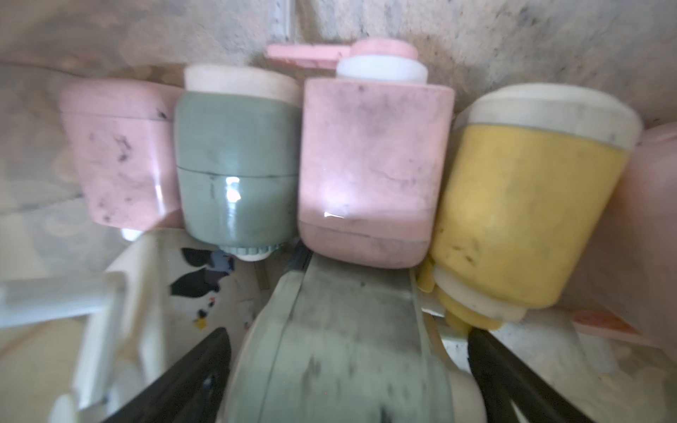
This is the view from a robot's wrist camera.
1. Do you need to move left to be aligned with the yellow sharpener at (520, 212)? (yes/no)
No
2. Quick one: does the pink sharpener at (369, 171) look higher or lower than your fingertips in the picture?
Higher
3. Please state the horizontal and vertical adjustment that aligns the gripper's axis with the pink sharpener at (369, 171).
Right by 0.009 metres and up by 0.062 metres
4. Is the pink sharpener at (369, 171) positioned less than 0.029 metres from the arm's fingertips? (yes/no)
No
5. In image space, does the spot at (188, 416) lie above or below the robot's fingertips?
Below
